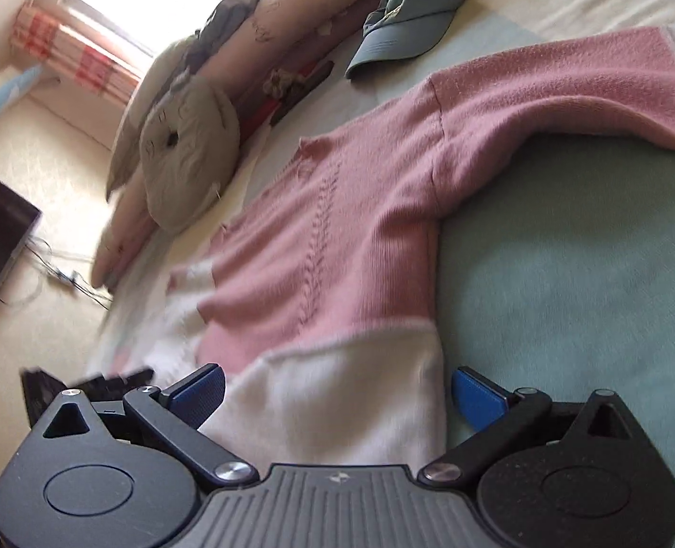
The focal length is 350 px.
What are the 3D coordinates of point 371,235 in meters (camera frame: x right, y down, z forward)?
(0.018, -0.021, 0.193)

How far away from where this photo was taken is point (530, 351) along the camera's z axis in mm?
123

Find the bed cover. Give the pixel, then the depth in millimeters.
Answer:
(589, 269), 117 millimeters

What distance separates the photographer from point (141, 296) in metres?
0.752

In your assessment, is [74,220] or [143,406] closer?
[143,406]

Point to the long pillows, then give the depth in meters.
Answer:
[236, 62], 0.641 meters

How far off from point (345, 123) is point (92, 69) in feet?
9.152

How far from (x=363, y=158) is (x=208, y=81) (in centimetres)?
55.1

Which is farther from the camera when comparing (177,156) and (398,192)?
(177,156)

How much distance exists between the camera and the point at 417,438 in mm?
130

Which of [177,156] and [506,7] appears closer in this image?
[506,7]

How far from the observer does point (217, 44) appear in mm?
670

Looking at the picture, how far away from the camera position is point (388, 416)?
0.472ft

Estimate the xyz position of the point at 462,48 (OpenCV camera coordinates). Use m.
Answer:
(0.122, -0.223, 0.283)

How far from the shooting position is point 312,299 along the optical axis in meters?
0.237

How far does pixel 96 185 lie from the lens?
2.129 metres

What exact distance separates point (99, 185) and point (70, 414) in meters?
2.769

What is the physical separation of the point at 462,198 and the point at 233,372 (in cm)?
20.6

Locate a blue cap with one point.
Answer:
(408, 22)

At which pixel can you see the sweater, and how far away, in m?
(351,207), 0.259 m

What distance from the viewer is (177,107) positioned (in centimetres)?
65.2
